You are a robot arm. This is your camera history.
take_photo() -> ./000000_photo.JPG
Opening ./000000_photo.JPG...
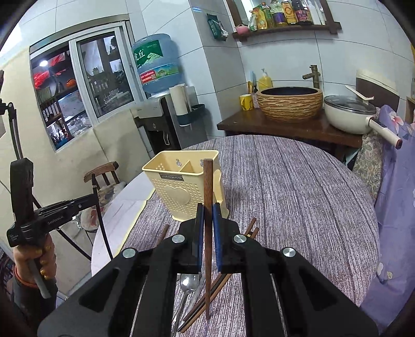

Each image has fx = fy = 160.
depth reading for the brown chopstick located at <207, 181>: 109mm.
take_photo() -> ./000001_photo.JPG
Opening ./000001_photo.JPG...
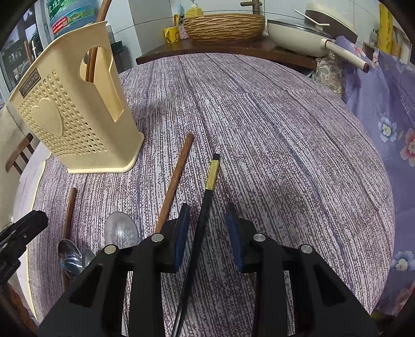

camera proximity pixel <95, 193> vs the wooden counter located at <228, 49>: Pixel <95, 193>.
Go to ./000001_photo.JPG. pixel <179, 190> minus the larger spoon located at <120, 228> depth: 33mm.
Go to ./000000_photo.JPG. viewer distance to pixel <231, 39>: 867mm.
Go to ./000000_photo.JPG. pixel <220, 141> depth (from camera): 683mm.
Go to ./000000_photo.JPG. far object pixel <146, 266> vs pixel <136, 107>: Pixel <136, 107>.
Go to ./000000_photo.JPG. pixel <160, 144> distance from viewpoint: 1089mm.
